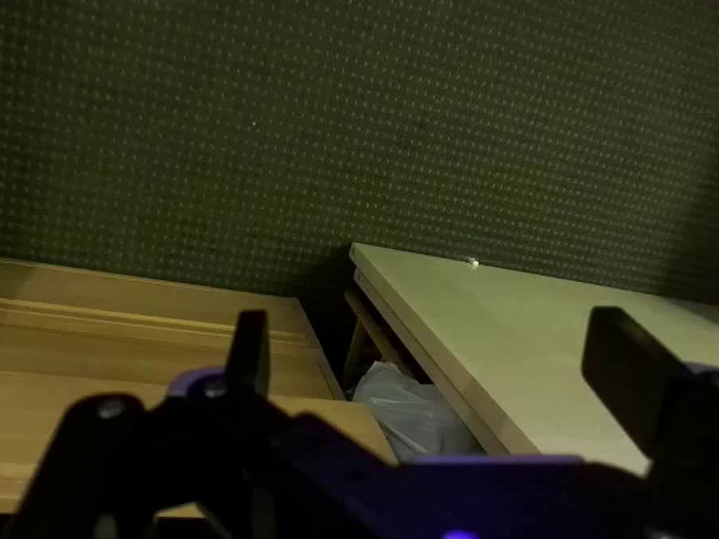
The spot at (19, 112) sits 40 inches from the camera.
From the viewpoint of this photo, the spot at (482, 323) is 39 inches away.
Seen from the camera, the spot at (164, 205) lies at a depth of 45 inches.
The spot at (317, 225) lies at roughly 49 inches from the camera.
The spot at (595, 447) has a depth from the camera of 27 inches.
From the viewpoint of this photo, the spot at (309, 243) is 50 inches away.
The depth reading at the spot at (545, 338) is 40 inches.
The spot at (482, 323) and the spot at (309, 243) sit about 17 inches from each other.
